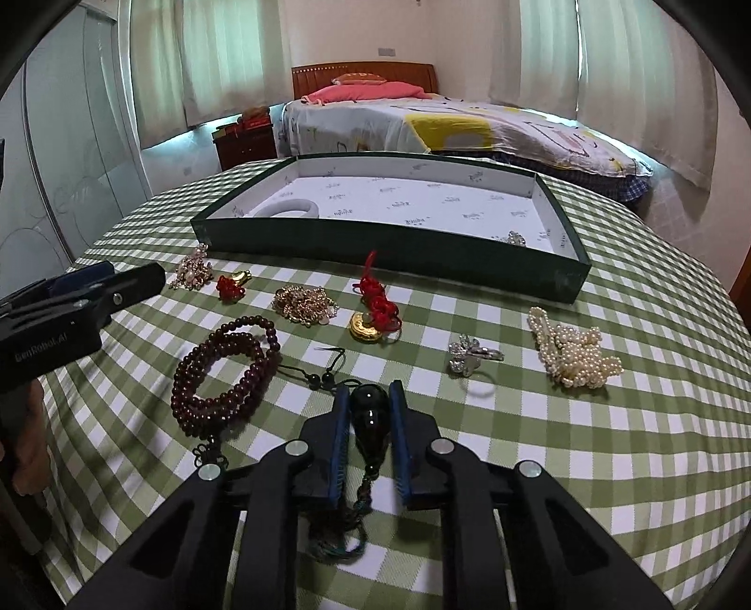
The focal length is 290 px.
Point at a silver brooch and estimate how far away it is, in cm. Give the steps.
Position in the image: (468, 354)
Edges: (464, 376), (480, 344)
Size in pixels = √((480 - 464)² + (376 - 344)²) = 36 px
Physical size ≈ 1.8 cm
Distance from the camera = focal length × physical size / size in pixels = 290 × 1.8 / 36 = 14.5 cm
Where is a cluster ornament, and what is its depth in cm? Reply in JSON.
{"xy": [572, 359], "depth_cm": 11.8}
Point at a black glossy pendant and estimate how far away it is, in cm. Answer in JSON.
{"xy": [369, 401], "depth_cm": 11.3}
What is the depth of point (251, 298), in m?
0.190
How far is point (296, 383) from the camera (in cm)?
14.0
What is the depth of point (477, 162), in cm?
29.3
